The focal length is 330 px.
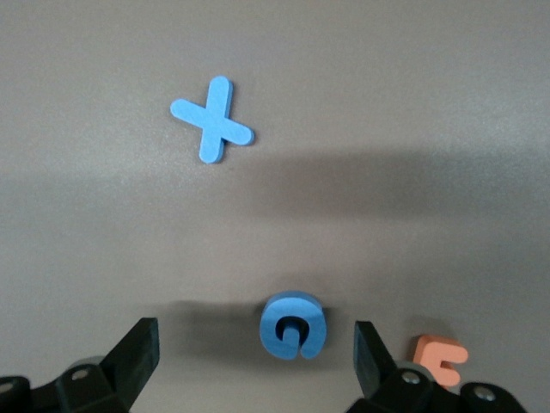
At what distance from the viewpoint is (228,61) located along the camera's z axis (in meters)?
0.150

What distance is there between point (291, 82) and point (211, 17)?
46 mm

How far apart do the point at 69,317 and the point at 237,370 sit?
0.091 meters

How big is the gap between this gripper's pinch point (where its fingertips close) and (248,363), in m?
0.016

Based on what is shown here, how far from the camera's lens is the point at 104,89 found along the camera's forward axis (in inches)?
6.06

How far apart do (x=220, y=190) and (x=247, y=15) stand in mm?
79

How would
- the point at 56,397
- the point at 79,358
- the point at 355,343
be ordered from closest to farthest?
the point at 56,397, the point at 355,343, the point at 79,358

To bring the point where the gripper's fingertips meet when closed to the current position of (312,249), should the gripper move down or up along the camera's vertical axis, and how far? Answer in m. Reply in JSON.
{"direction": "up", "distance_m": 0.043}

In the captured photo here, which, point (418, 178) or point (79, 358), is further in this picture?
point (79, 358)

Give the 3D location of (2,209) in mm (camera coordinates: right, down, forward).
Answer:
(-137, 0, 164)

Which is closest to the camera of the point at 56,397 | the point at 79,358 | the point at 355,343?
the point at 56,397

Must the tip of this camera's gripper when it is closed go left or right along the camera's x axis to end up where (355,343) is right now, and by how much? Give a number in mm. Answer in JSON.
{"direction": "right", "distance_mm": 44}

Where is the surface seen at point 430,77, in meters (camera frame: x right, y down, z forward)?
(0.067, -0.059, 0.146)

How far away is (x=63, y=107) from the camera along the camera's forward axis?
15.6cm

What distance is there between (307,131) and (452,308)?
10.9cm

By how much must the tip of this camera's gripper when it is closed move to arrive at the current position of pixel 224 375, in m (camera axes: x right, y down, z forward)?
(-0.017, 0.022, 0.005)

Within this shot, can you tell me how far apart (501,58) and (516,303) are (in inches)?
4.41

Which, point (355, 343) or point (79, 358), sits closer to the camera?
point (355, 343)

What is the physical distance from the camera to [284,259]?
16.0cm

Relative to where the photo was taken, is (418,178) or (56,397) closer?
(56,397)

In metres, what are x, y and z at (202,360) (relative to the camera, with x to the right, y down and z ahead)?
(-0.038, 0.076, 0.169)

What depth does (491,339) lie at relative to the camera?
0.160m

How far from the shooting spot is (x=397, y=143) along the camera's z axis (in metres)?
0.151

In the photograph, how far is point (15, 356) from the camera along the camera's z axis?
0.570 feet

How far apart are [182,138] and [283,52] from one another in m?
0.060

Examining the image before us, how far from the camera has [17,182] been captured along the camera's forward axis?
16.2cm

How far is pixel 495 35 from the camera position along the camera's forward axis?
0.143 m
